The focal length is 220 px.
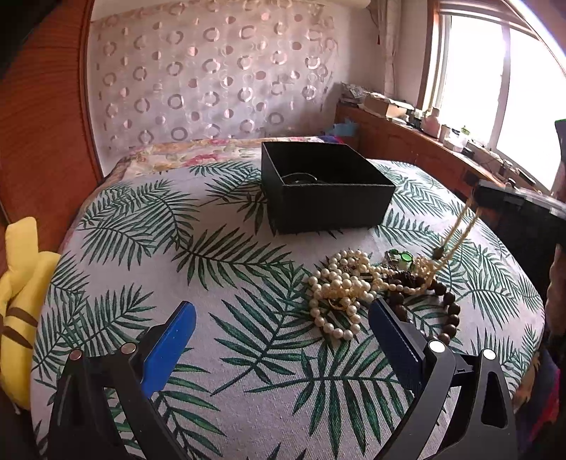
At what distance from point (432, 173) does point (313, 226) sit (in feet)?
4.59

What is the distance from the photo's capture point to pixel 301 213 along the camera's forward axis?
0.20 m

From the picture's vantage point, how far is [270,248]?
20.4cm

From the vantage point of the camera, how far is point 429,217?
275mm

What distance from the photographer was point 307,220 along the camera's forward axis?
212 mm

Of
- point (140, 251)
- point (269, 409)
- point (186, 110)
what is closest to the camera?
point (269, 409)

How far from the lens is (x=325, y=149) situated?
0.943 feet

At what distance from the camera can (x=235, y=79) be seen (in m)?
1.50

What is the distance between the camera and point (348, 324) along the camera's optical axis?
151 mm

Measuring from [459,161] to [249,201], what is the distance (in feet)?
4.44

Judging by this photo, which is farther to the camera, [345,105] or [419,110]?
[345,105]

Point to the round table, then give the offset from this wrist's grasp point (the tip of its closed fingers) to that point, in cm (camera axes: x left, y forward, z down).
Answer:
[177, 248], offset (10.2, 6.4, -2.8)

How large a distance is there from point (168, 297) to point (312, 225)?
151mm

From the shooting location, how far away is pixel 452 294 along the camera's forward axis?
0.521 ft

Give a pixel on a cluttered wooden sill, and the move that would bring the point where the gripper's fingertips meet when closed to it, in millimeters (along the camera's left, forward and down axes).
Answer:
[425, 131], offset (-1128, 1157, -901)

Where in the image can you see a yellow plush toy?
(19, 301)

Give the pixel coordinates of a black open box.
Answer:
[325, 184]

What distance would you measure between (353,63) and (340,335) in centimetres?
251.0

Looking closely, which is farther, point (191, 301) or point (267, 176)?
point (267, 176)

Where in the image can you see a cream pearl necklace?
[451, 254]

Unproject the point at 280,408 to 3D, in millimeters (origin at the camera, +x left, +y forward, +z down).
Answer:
(1, 104, 102)

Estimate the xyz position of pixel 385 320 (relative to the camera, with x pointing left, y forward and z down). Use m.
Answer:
(-0.048, 0.089, 0.037)

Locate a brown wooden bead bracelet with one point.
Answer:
(448, 304)
